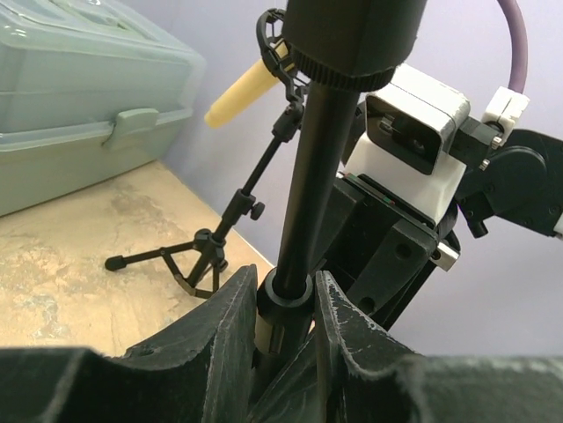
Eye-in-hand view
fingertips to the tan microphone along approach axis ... 32.6 cm
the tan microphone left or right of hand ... left
